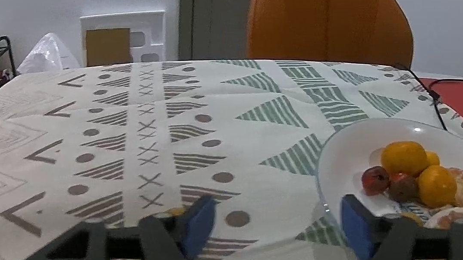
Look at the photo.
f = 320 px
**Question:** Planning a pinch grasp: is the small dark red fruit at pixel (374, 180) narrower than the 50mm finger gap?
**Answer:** yes

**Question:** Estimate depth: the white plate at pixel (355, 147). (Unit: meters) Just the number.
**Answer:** 0.289

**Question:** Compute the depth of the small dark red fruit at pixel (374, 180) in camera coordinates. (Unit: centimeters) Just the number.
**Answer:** 25.9

